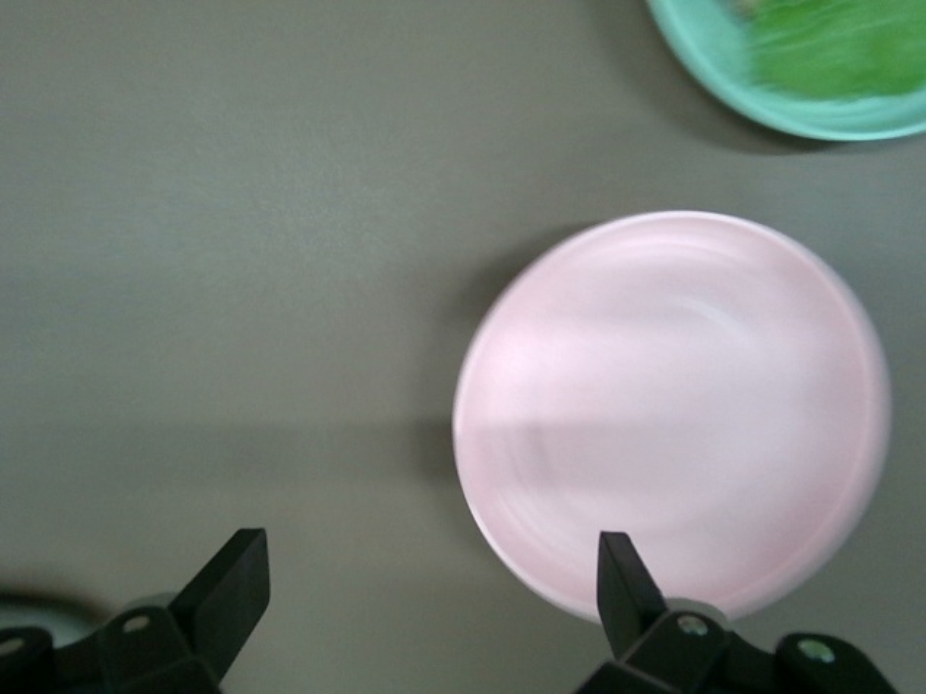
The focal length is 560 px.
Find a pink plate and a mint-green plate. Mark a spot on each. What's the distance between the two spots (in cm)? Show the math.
Pink plate: pixel (673, 383), depth: about 27.4 cm
Mint-green plate: pixel (702, 29), depth: about 23.5 cm
Gap across the image: about 15.2 cm
Depth gap = 27.4 - 23.5 = 3.9 cm
Straight-line distance = sqrt(gap across the image^2 + depth gap^2) = sqrt(15.2^2 + 3.9^2) = 15.7 cm
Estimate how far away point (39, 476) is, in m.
0.282
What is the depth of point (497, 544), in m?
0.260
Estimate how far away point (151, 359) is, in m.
0.272
